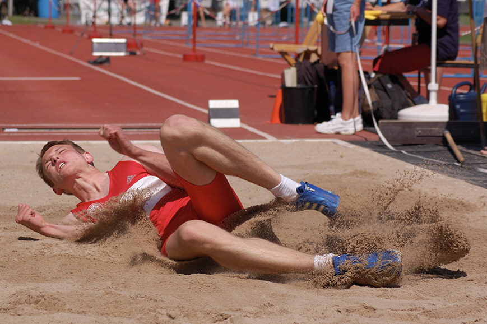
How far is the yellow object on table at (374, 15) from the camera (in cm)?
1615.6
